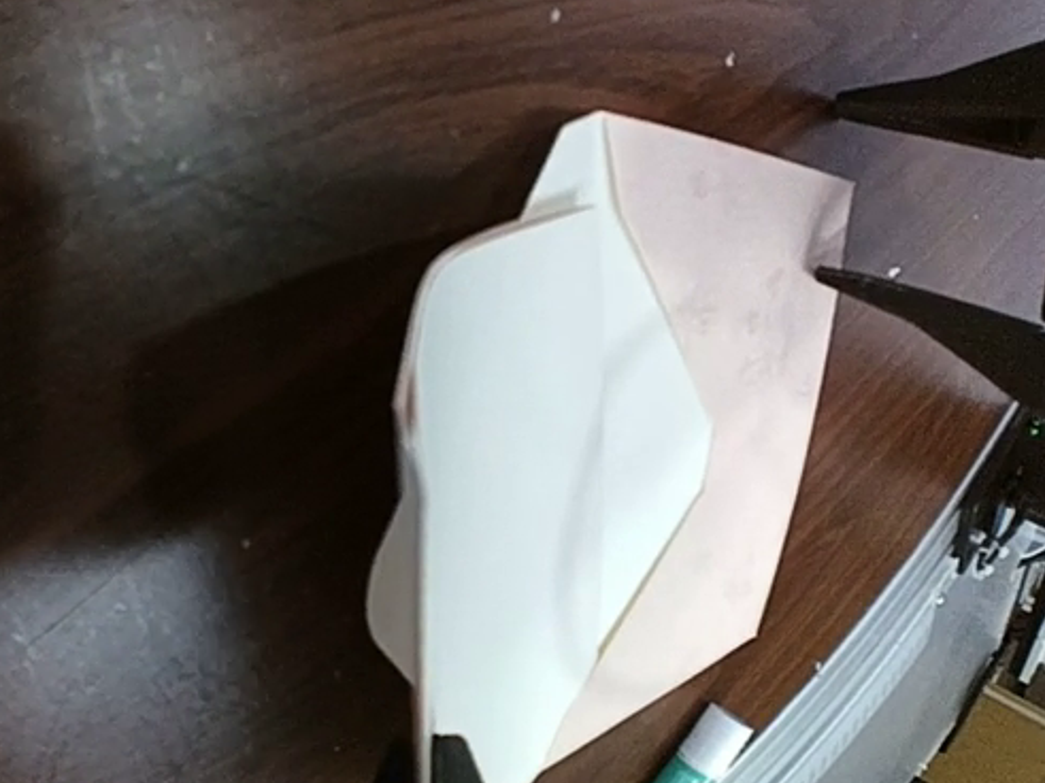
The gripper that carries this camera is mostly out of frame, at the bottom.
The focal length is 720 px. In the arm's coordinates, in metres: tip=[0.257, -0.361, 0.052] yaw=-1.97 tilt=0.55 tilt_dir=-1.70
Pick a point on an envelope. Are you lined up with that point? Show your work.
Envelope: pixel (618, 350)
Going straight down, the gripper lands at: (304, 612)
Gap right in the image ≈ 0.074 m
Gap up in the image ≈ 0.044 m
Image right, in the arm's axes = (cos(yaw), sin(yaw)) = (cos(-1.97), sin(-1.97)) = (-0.389, -0.921)
Image up, in the arm's axes = (-sin(yaw), cos(yaw)) = (0.921, -0.389)
Move = gap right × image right + gap up × image up = 0.074 × (-0.389, -0.921) + 0.044 × (0.921, -0.389) = (0.012, -0.085) m
Target = tip + move = (0.257, -0.361) + (0.012, -0.085) = (0.269, -0.446) m
Length of the move = √(0.012² + (-0.085)²) = 0.086 m
Lined up (within 0.02 m)? 0.086 ≥ 0.02, so no
